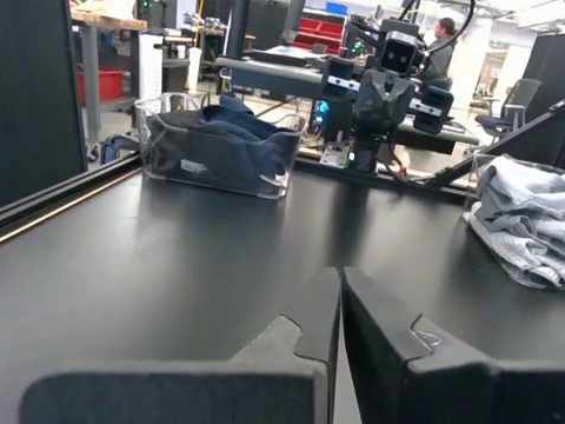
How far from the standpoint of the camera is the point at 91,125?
10.157 feet

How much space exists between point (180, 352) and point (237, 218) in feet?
0.847

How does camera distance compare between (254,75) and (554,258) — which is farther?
(254,75)

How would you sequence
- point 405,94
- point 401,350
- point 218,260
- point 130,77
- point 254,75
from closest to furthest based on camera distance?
point 401,350 → point 218,260 → point 405,94 → point 254,75 → point 130,77

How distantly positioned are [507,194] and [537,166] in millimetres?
152

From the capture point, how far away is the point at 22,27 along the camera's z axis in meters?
1.615

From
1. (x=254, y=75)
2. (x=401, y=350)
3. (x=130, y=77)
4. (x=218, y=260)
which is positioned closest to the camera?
(x=401, y=350)

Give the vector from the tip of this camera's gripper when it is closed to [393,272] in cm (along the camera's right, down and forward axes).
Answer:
(12.1, 5.4, 35.6)

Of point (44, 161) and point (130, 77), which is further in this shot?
point (130, 77)

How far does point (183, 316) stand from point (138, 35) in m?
3.671

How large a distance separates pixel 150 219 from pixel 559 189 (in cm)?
56.5

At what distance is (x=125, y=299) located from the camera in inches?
14.19

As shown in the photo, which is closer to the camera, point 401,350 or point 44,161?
point 401,350

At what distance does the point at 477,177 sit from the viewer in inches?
25.23

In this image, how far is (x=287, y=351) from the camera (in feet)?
0.202

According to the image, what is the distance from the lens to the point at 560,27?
144.64 inches

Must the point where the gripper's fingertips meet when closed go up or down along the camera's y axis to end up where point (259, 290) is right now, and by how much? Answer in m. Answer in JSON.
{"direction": "down", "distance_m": 0.061}

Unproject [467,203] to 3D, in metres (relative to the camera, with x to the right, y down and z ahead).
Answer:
(0.343, -0.016, 0.684)

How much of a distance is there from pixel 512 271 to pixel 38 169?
2035mm

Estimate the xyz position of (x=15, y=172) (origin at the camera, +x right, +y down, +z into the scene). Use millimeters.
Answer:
(-1202, -178, 1790)

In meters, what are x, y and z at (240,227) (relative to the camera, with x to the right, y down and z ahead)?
(-0.055, 0.022, 0.521)

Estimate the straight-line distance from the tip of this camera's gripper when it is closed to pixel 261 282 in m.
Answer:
0.313

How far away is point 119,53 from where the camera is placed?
357.3cm

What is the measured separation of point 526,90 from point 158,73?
11.581 ft

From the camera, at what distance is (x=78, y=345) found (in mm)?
305

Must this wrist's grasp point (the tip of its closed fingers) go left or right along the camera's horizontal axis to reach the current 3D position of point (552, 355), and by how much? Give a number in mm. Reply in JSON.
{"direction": "right", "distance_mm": 250}

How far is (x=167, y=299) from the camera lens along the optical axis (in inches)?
14.55
